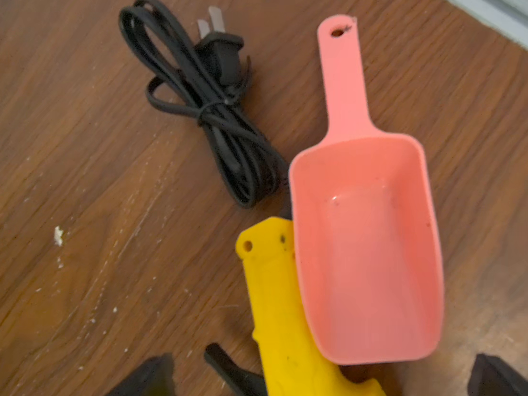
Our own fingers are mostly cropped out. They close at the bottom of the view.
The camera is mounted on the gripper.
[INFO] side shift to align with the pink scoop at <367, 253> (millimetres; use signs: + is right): +20
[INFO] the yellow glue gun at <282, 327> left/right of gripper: left
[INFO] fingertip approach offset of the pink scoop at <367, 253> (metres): 0.06
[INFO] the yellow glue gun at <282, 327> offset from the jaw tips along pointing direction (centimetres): 3
